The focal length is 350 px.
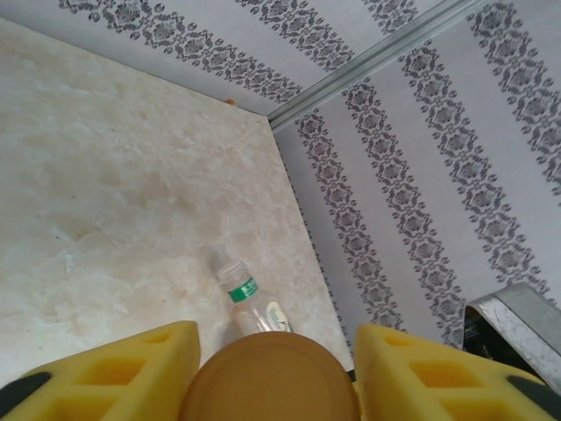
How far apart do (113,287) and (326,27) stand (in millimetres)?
545

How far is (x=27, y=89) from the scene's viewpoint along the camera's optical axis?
369 millimetres

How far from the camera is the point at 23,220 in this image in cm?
31.8

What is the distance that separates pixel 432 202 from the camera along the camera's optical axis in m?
0.69

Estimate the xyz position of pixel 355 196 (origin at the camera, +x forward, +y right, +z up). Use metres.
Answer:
(0.779, 0.182, 0.039)

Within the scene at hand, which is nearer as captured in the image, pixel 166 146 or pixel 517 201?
pixel 166 146

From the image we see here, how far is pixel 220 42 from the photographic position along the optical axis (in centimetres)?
55.4

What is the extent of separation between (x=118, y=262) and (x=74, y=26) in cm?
30.7

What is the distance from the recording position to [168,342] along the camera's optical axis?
0.08 m

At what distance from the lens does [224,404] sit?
7.4 centimetres

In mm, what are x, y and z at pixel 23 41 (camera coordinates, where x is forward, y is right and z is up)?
(384, -283, 193)

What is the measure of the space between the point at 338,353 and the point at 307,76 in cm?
58.0

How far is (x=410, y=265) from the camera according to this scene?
721 mm

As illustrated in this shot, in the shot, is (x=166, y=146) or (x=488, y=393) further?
(x=166, y=146)

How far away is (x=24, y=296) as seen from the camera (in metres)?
0.30

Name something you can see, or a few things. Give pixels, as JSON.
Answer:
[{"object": "green band", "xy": [243, 290]}]

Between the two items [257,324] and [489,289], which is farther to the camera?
[489,289]

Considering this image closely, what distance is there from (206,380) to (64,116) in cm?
41.5
